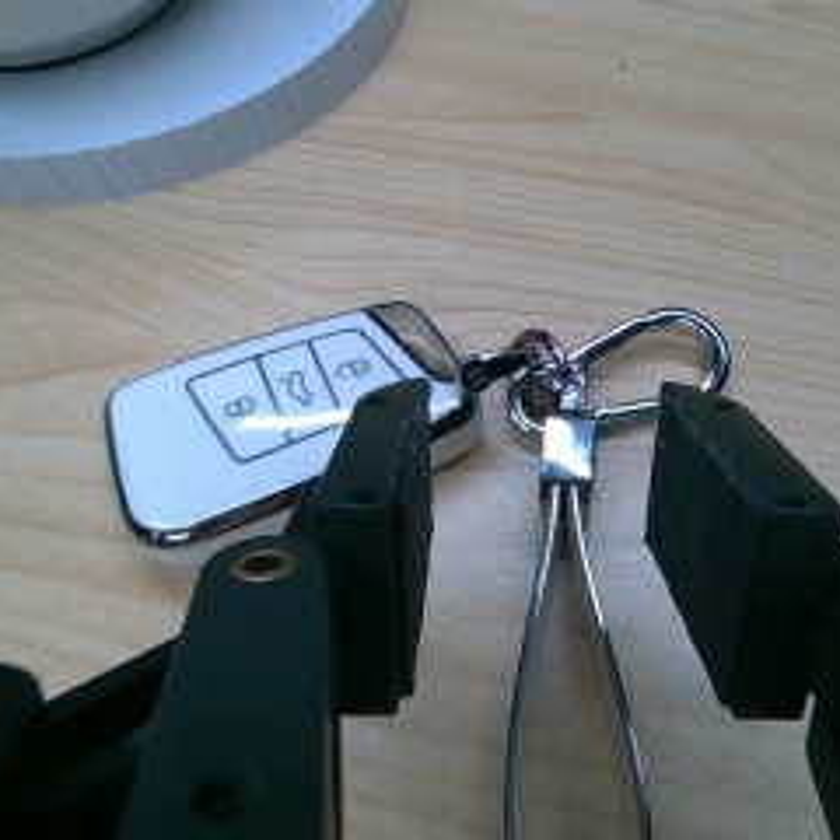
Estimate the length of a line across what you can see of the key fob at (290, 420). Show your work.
Actual size ≈ 6.5 cm
Edges: (119, 490), (453, 354)
Size in pixels = √((453 − 119)² + (490 − 354)²) = 361 px
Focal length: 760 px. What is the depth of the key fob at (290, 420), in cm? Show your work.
Distance = focal length × actual size ÷ size in pixels = 760 × 6.5 ÷ 361 = 13.7 cm
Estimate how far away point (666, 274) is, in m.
0.171
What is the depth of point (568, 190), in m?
0.185
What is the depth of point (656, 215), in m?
0.180
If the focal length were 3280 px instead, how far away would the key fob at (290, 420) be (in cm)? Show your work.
Distance = focal length × actual size ÷ size in pixels = 3280 × 6.5 ÷ 361 = 59.1 cm
